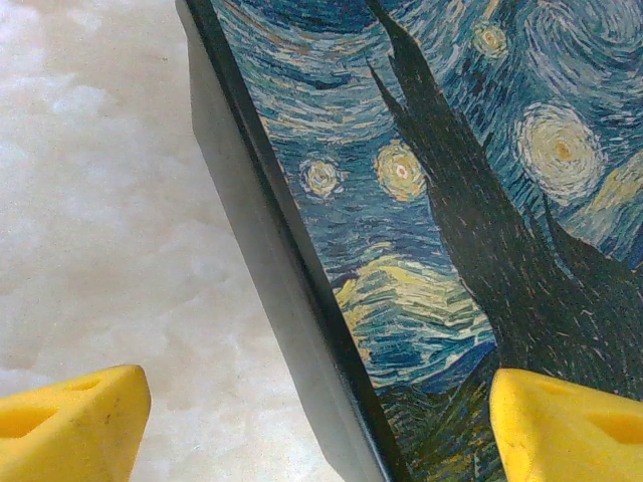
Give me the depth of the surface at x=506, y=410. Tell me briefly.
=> The camera is 8.6 centimeters from the surface at x=506, y=410.
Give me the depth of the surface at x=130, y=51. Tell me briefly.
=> The camera is 17.6 centimeters from the surface at x=130, y=51.
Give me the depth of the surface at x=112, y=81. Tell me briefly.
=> The camera is 17.1 centimeters from the surface at x=112, y=81.
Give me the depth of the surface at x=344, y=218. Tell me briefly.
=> The camera is 9.5 centimeters from the surface at x=344, y=218.
